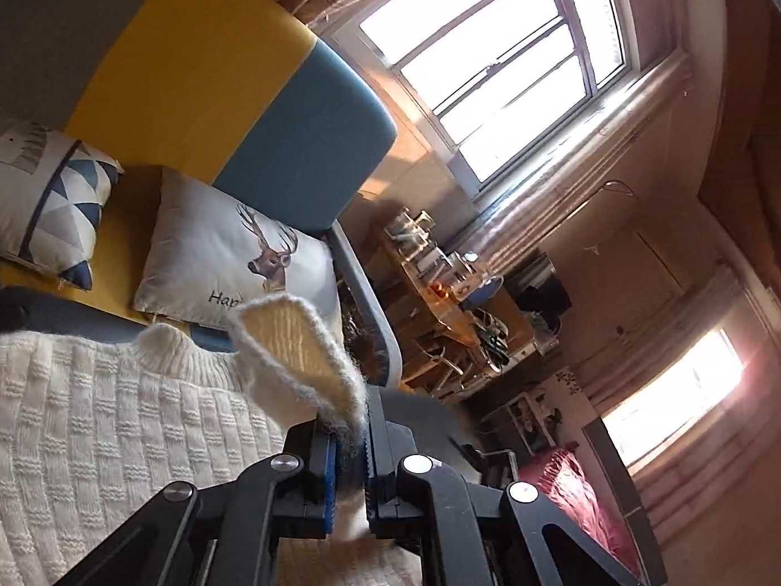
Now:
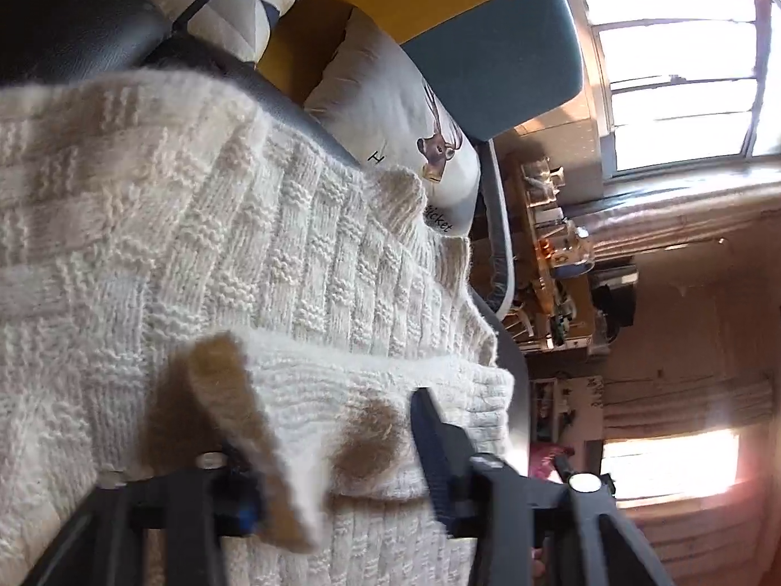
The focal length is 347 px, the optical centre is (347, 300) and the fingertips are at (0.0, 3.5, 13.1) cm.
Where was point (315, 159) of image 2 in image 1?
[87, 351]
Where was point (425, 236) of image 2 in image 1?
[211, 362]
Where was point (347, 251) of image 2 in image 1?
[126, 402]
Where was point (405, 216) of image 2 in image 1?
[172, 360]
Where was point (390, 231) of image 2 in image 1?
[163, 374]
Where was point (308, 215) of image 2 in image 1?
[91, 389]
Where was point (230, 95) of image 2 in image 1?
[18, 341]
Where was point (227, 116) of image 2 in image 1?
[21, 352]
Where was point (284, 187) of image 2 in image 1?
[71, 377]
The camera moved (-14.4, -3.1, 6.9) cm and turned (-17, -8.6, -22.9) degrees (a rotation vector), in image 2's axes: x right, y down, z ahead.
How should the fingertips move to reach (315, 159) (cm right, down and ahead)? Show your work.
In image 1: (87, 351)
Lens distortion: too large to triangulate
Estimated depth ≈ 16.8 cm
Right of the camera ≈ -1.6 cm
Down from the camera ≈ -7.3 cm
Offset = (right, down, depth) − fingertips = (-1.6, -7.3, 16.8) − (0.0, 3.5, 13.1) = (-1.6, -10.8, 3.7) cm
Is that point where the fingertips would close? no
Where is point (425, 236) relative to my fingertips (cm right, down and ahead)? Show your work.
In image 1: (211, 362)
Lens distortion: too large to triangulate
Estimated depth ≈ 27.1 cm
Right of the camera ≈ 6.3 cm
Down from the camera ≈ -5.2 cm
Offset = (right, down, depth) − fingertips = (6.3, -5.2, 27.1) − (0.0, 3.5, 13.1) = (6.3, -8.7, 14.0) cm
Is that point where the fingertips would close? no
